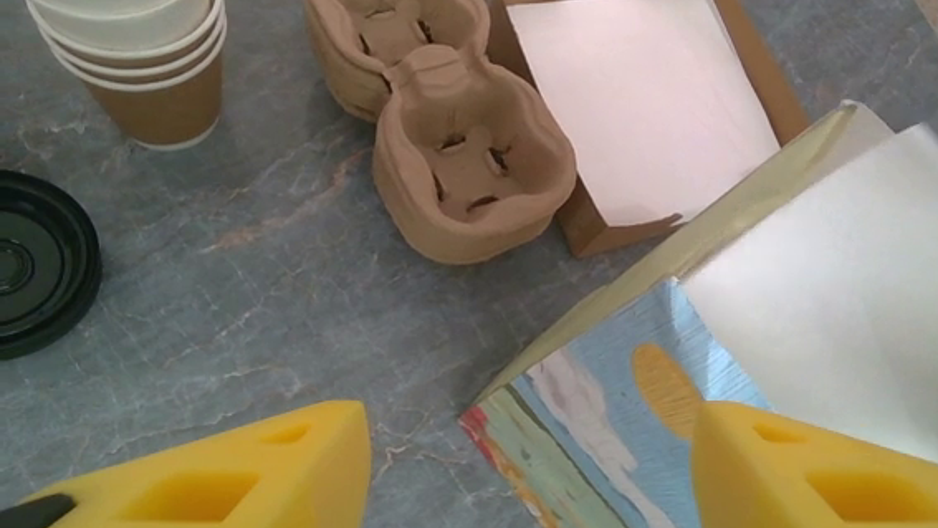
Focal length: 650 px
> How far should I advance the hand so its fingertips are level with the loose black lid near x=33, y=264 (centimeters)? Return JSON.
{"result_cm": 21.2}
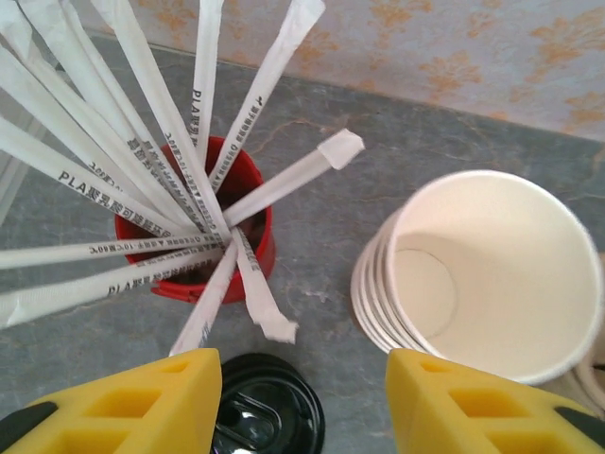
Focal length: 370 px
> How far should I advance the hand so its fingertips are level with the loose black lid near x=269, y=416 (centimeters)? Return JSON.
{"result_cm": 10.5}
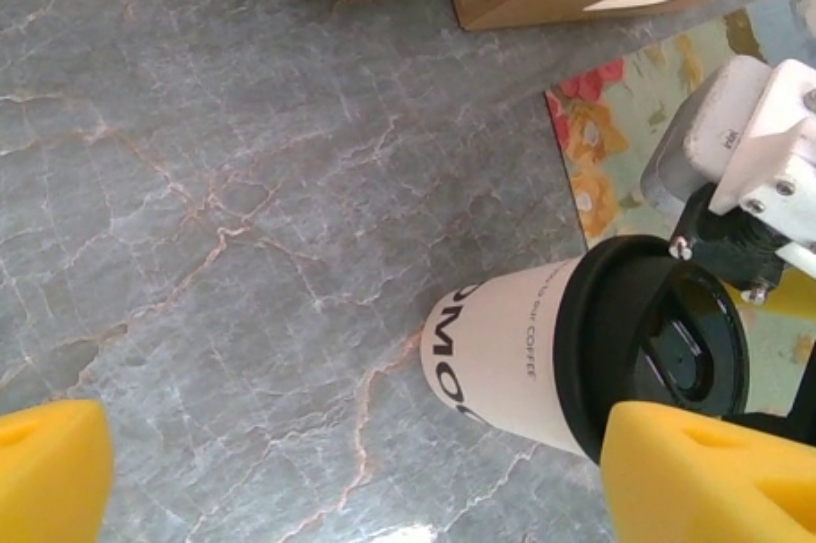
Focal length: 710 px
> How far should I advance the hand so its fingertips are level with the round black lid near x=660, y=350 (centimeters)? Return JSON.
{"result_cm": 12.2}
